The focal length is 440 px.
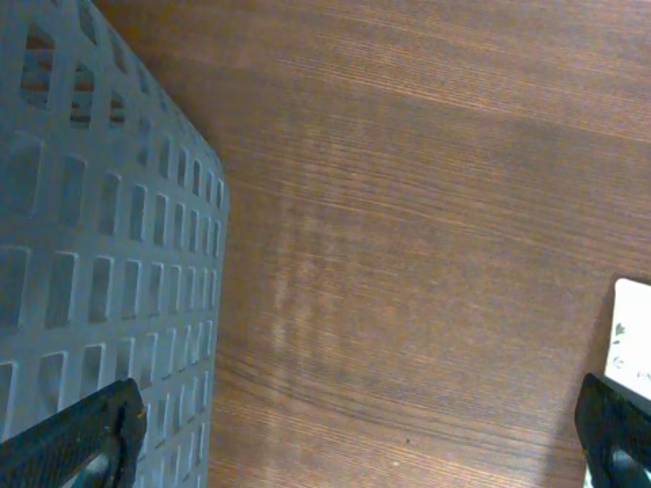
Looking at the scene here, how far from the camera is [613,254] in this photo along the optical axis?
1.081 ft

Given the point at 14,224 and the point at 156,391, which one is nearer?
the point at 14,224

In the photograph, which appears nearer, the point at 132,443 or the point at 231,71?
the point at 132,443

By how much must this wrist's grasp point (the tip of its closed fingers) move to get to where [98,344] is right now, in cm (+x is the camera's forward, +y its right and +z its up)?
(9.5, -10.1, -0.8)

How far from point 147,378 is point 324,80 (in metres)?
0.280

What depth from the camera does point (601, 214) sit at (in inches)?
13.17

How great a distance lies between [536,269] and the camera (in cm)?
33.9

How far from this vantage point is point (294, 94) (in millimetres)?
395

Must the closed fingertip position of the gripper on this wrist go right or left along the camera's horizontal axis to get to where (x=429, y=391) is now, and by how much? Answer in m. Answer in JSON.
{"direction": "right", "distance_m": 0.075}

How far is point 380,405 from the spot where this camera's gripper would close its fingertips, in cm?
27.5

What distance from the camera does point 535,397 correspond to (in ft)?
1.077

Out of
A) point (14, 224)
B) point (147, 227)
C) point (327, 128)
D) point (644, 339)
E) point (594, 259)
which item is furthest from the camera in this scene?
point (327, 128)

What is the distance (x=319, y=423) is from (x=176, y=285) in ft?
0.550

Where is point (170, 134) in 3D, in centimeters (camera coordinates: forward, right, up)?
(25.6, -8.7, 6.2)

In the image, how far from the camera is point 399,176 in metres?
0.368

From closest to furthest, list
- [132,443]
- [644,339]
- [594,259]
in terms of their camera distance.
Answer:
[132,443]
[644,339]
[594,259]

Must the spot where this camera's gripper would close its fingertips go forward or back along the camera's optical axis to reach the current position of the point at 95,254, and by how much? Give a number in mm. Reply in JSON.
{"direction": "forward", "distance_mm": 91}

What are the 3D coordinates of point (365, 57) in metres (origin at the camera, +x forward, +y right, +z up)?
(0.387, 0.036, 0.165)

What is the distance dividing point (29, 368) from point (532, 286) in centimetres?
32.2

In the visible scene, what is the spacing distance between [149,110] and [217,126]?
0.583ft

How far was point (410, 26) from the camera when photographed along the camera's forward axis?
383mm

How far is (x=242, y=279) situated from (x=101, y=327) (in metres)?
0.192

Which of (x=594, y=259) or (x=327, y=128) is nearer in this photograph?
(x=594, y=259)

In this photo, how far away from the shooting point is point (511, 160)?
35.3 centimetres

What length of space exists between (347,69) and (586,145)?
212 mm

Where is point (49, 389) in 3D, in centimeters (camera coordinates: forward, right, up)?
(16.0, -9.5, -5.1)

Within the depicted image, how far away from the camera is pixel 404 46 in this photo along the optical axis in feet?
1.252
